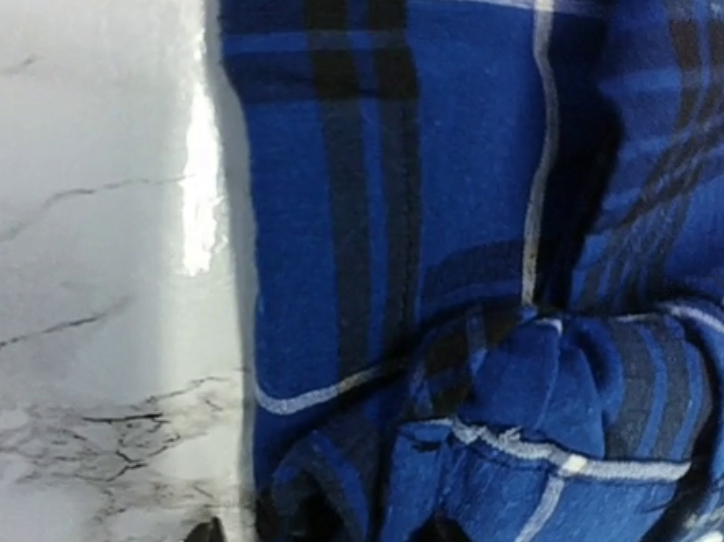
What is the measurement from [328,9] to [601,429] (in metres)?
0.077

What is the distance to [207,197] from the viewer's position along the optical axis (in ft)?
0.270

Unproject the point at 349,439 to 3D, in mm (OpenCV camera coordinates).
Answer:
(-2, 25, 80)

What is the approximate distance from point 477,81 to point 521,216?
0.080 ft

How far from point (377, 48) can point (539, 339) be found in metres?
0.051

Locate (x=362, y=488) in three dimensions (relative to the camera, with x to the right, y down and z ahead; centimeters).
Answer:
(0.0, 3.2, 7.6)

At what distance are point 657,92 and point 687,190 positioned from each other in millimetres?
26

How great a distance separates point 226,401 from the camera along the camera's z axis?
0.300 feet

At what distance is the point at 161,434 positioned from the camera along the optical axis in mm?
88

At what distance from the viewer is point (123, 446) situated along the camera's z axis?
8.6 cm

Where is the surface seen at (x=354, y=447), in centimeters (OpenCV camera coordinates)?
(-0.1, 2.6, 7.9)

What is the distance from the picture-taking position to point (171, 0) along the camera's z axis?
0.239 ft

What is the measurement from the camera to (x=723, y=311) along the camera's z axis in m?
0.091

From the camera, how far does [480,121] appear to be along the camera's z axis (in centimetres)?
8.4

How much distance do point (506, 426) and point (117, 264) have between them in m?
0.064

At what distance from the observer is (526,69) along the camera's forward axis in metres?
0.085

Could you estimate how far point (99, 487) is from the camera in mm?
86

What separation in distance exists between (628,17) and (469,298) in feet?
0.185
